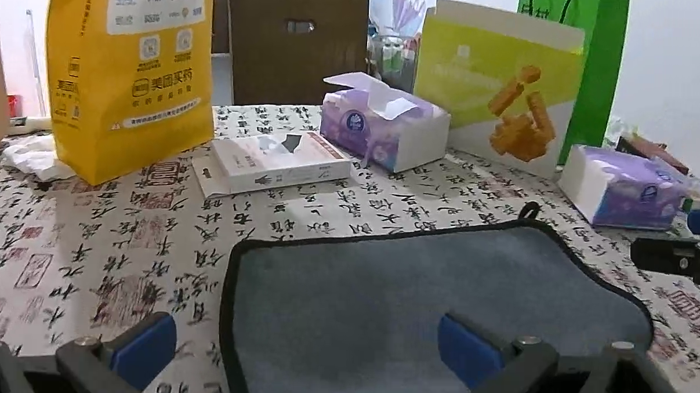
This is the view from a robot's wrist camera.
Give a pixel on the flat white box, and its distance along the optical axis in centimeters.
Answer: x=282, y=166, 42.6 centimetres
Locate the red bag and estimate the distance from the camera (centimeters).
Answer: The camera can't see the red bag from here.
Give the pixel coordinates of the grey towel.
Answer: x=404, y=288
